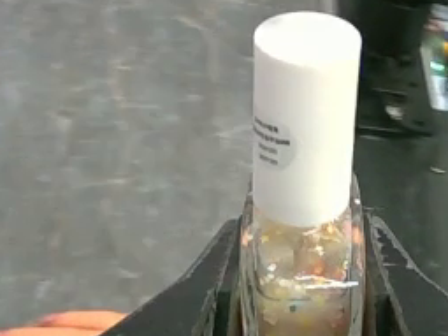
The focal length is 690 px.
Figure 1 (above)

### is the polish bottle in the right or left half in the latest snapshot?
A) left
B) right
B

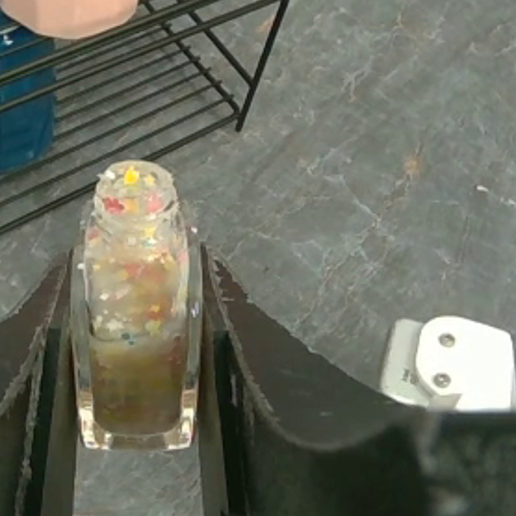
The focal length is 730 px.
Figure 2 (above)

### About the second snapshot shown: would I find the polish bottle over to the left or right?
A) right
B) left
B

